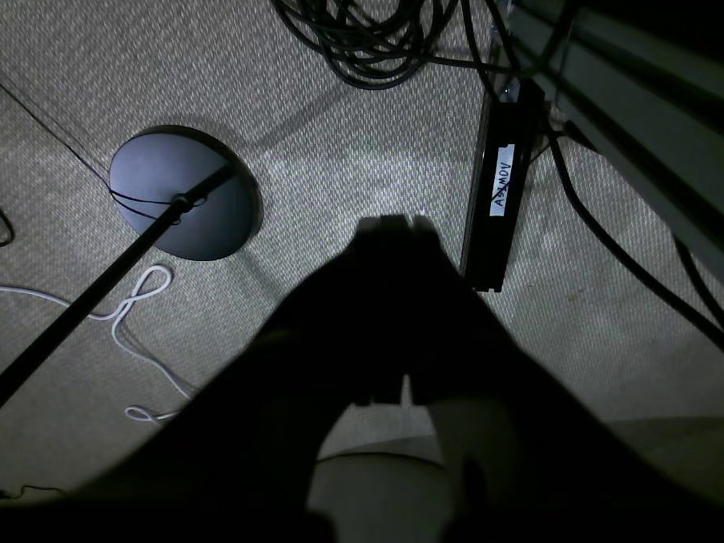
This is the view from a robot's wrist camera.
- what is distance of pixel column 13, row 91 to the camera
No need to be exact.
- 27 inches.
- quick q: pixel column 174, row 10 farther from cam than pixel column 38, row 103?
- No.
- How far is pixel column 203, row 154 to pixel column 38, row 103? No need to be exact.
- 10 inches.
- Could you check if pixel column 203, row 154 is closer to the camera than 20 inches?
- No.
